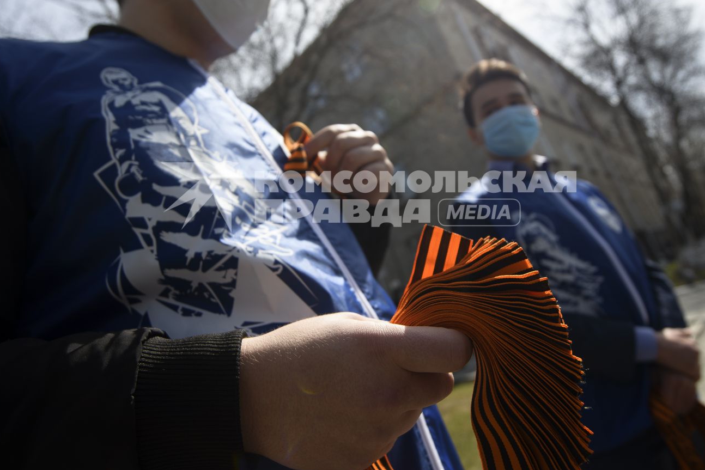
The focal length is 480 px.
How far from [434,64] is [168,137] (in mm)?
9435

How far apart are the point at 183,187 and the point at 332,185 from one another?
0.46m

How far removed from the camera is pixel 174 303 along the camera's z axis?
92 centimetres

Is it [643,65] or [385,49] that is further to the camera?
[643,65]

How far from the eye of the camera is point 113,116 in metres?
1.04

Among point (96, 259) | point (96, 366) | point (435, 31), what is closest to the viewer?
point (96, 366)

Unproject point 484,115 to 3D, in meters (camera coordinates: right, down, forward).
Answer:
(0.70, -0.64, 2.50)

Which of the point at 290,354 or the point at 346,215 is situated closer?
the point at 290,354

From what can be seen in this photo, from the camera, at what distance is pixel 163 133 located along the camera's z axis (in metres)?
1.05

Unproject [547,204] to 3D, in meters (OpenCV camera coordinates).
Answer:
(0.75, -0.12, 1.83)

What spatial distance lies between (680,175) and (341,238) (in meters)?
31.0

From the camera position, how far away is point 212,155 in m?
1.11

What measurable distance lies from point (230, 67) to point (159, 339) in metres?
7.42

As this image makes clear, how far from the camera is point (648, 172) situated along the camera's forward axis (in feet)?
72.3

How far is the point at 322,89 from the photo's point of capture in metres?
8.35

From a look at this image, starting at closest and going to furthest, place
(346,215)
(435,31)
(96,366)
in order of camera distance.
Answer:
(96,366), (346,215), (435,31)

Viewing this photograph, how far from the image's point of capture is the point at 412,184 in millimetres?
2120

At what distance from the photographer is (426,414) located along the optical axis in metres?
1.16

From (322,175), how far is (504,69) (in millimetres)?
1667

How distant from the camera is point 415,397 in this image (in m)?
0.69

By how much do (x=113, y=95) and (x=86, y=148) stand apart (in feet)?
0.60

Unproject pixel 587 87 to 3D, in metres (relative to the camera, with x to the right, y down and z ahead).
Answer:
(10.17, -6.39, 20.08)
